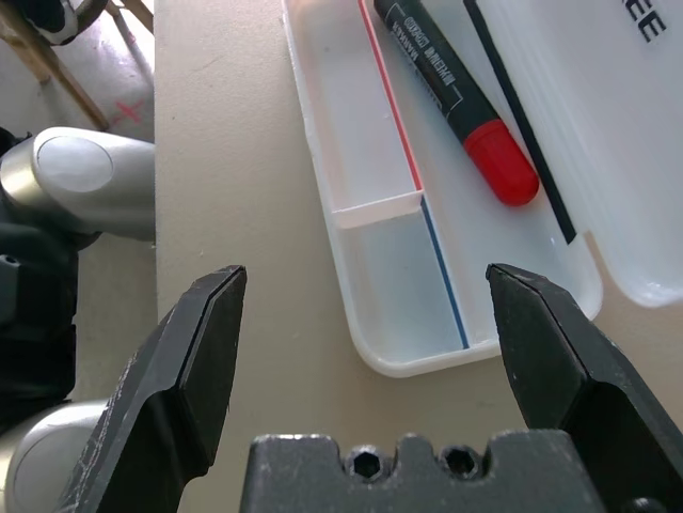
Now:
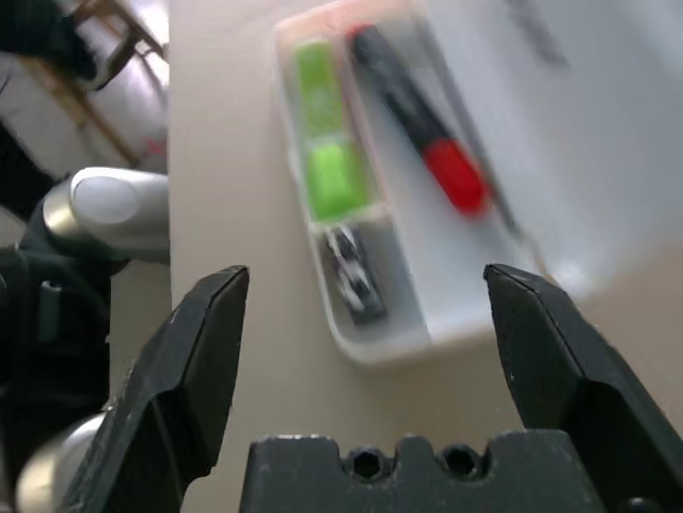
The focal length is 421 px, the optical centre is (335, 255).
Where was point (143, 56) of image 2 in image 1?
[118, 8]
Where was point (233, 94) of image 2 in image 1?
[234, 52]
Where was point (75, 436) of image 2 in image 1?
[38, 430]
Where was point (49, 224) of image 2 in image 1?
[8, 190]
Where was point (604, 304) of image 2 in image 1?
[662, 318]
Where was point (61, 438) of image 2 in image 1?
[21, 432]
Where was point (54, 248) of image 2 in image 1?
[13, 216]
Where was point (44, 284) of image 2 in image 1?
[1, 259]
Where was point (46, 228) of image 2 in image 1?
[4, 193]
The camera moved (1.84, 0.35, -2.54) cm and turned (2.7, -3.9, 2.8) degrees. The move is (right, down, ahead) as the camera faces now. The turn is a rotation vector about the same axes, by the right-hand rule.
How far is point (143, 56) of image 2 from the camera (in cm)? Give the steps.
In image 1: (118, 8)
Lens distortion: small
With the camera's turn undone = (118, 8) rotated by (-2.7, 3.9, -2.8) degrees = (147, 51)
Shift in y = 51 - 56 = -5 px, too small to triangulate
Estimated depth ≈ 132.8 cm
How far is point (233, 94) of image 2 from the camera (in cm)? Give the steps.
In image 1: (234, 52)
Lens distortion: small
With the camera's turn undone = (234, 52) rotated by (-2.7, 3.9, -2.8) degrees = (257, 83)
Shift in x = 257 - 233 = 24 px
Pixels from centre = 257 - 335 = -78 px
Depth = (focal length * move right - pixels from centre * move ahead) / shift = (421 * 1.84 - (-78) * (-2.54)) / 24 = (774.64 - 198.12) / 24 = 576.52 / 24 = 24.0 cm
